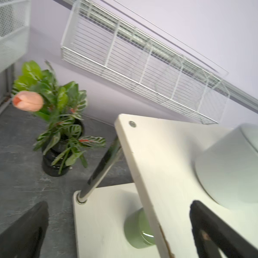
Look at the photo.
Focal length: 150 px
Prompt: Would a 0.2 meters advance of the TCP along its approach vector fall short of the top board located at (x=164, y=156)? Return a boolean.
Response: false

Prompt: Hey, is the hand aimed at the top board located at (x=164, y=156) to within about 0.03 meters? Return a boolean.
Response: false

